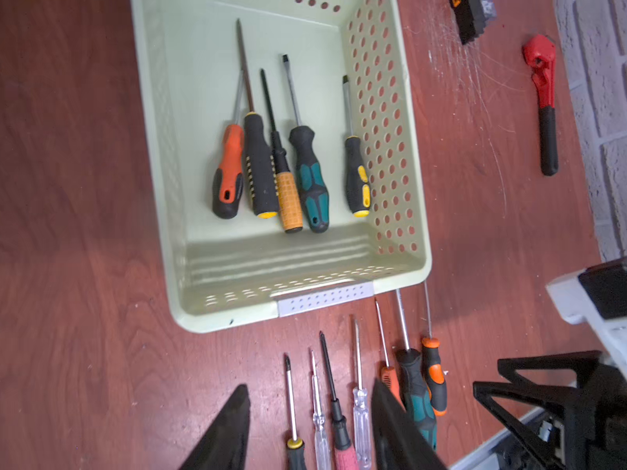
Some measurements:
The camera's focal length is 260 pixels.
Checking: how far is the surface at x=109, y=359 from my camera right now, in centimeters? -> 21.4 centimeters
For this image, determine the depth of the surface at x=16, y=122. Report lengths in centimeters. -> 20.7 centimeters
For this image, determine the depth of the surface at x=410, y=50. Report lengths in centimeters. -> 36.2 centimeters
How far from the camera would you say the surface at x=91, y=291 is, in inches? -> 8.4 inches
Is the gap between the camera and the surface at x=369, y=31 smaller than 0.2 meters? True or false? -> false
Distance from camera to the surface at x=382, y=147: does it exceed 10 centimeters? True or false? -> true
